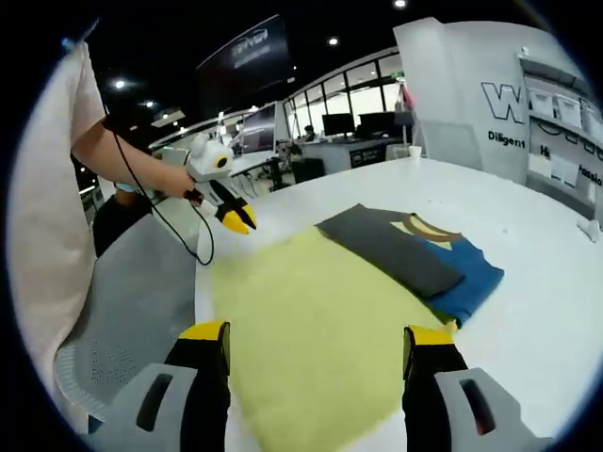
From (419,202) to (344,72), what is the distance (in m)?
4.72

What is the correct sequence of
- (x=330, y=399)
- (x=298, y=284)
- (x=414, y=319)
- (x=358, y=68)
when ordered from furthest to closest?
(x=358, y=68) > (x=298, y=284) > (x=414, y=319) > (x=330, y=399)

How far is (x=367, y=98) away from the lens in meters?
3.35

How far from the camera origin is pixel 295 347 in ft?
0.67

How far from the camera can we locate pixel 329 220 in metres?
0.45

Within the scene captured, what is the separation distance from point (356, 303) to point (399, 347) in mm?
84

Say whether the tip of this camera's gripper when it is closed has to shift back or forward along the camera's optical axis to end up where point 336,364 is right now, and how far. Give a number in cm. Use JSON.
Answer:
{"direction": "forward", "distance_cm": 4.9}

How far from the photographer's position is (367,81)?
3.09m

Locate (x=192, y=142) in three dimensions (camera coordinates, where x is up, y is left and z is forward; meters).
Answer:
(0.168, 0.215, 0.281)

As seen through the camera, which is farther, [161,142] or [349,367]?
[161,142]

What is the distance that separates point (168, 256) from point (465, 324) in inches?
20.38

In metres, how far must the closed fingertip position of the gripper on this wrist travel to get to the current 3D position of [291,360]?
0.11

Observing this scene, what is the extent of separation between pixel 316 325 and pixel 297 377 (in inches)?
2.83

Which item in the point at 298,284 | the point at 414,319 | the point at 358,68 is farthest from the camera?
the point at 358,68

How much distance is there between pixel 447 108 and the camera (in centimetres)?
165.6

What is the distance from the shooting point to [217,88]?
697mm

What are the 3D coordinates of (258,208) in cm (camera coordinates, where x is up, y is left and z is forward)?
(9.0, 17.6, 62.7)

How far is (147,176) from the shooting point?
28.5cm

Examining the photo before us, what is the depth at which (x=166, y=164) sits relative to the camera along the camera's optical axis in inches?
12.09

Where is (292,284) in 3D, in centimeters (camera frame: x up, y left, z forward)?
(-7.4, 3.1, 29.9)

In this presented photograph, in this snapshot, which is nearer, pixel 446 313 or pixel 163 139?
pixel 446 313

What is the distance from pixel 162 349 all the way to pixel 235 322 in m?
0.12

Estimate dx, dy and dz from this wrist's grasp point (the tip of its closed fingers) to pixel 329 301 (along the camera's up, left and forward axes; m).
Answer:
(-0.033, -0.011, 0.131)

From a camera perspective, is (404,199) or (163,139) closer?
(404,199)

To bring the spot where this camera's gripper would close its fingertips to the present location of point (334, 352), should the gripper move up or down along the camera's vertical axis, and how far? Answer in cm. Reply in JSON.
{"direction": "down", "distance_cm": 7.1}

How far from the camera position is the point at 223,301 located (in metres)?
0.29

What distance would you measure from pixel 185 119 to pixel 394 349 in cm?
654.1
